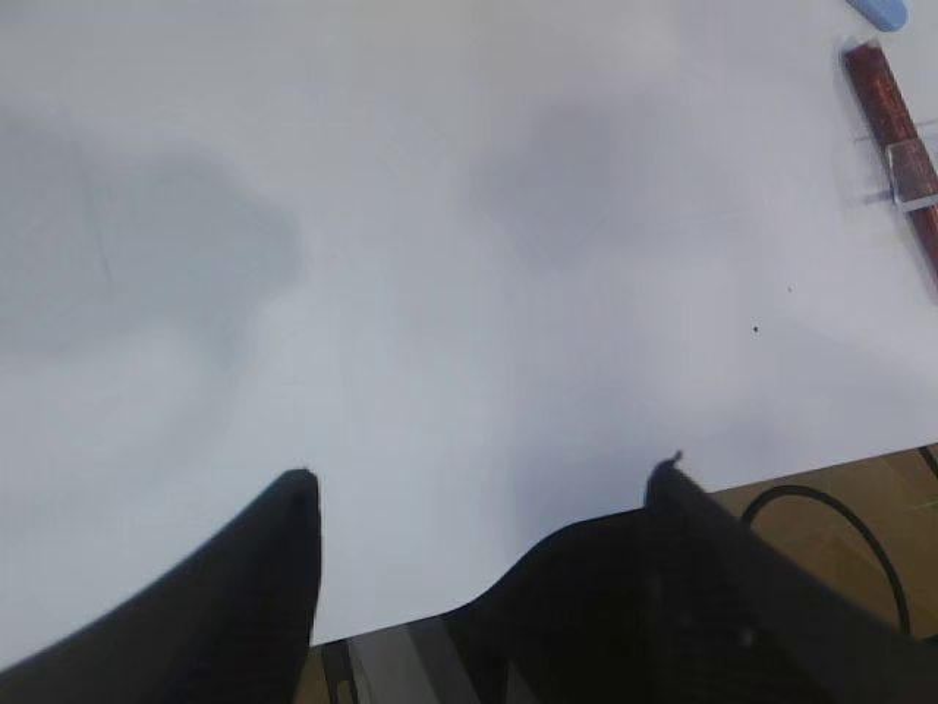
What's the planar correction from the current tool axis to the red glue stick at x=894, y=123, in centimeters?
Right by 18.4 centimetres, up by 4.2 centimetres.

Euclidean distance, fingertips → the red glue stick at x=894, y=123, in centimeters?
About 29.9 centimetres.

